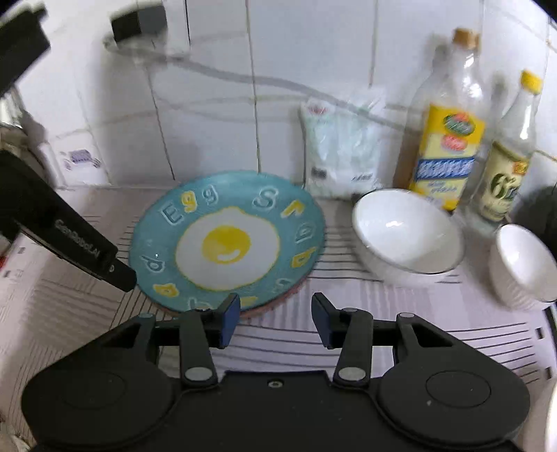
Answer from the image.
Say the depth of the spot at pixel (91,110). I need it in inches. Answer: 12.5 in
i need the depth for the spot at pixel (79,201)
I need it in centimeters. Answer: 37.7 cm
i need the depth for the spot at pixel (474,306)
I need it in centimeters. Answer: 22.4 cm
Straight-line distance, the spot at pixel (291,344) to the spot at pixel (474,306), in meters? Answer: 0.214 m
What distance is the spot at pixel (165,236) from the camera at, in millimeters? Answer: 277 mm
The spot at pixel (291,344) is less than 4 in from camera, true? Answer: No
